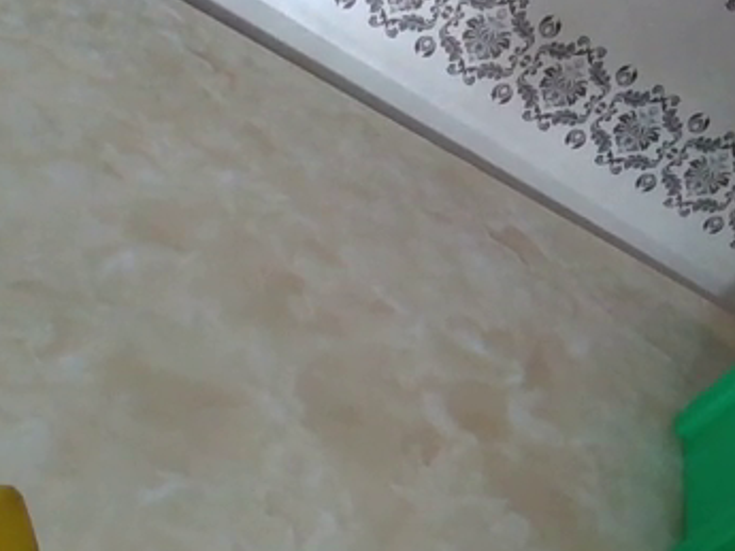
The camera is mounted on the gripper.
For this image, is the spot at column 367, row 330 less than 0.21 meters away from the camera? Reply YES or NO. NO
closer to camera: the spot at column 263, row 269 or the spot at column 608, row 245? The spot at column 263, row 269 is nearer the lens.
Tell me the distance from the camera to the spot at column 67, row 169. Estimated at 0.389 meters.
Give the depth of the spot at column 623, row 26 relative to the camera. 0.504 meters or so.
